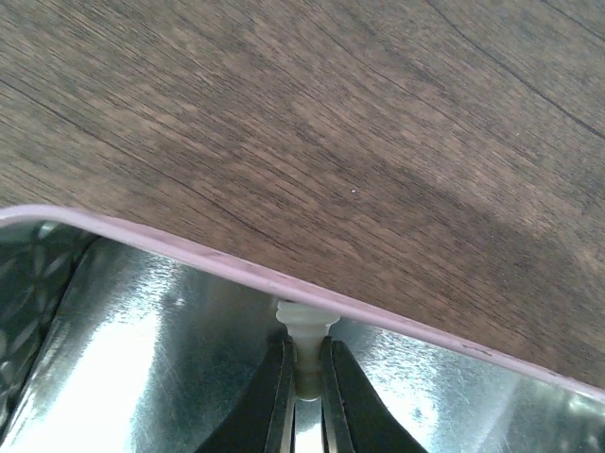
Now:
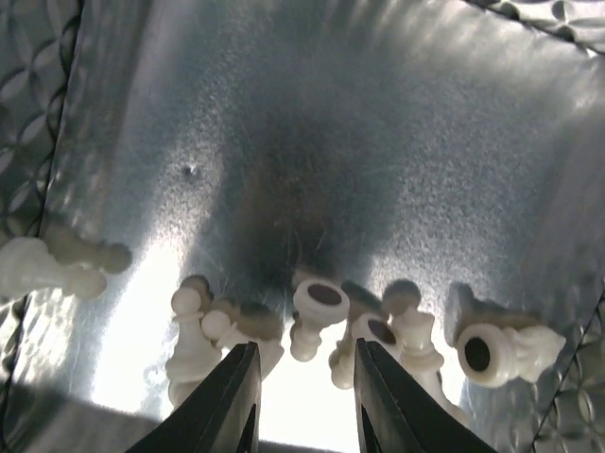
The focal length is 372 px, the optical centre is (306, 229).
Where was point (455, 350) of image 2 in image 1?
out of view
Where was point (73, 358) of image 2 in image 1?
out of view
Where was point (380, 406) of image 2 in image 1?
on the gripper
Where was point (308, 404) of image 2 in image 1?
out of view
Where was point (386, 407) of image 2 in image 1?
on the gripper
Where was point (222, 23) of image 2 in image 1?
[187, 347]
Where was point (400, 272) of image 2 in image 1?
out of view
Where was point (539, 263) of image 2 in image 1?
out of view
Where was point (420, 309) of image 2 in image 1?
out of view
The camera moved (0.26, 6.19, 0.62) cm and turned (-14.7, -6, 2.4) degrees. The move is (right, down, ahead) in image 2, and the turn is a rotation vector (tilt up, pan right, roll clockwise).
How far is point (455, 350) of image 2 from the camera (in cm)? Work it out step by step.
Same point in image 1: out of view, so can't triangulate
Estimated depth ≈ 12.1 cm
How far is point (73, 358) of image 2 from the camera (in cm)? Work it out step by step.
Same point in image 1: out of view, so can't triangulate
Estimated depth ≈ 11.3 cm
